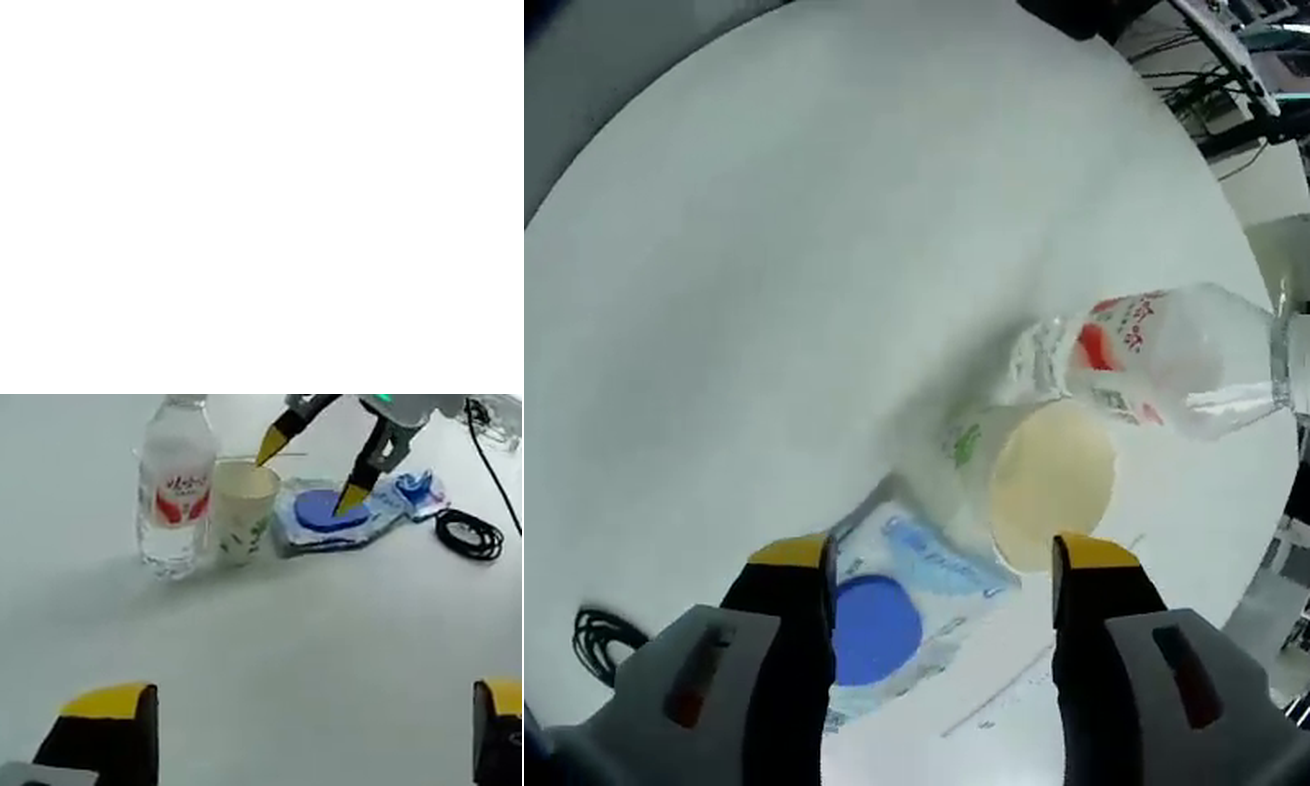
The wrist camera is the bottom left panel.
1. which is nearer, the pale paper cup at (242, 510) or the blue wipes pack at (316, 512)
The pale paper cup.
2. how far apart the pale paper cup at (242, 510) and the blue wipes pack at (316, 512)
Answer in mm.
151 millimeters.
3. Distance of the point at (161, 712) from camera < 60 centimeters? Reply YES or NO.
YES.
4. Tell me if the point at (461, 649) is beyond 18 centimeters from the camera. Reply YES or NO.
YES.
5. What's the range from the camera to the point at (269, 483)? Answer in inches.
13.2 inches.
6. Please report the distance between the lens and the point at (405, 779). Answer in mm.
228 millimeters.
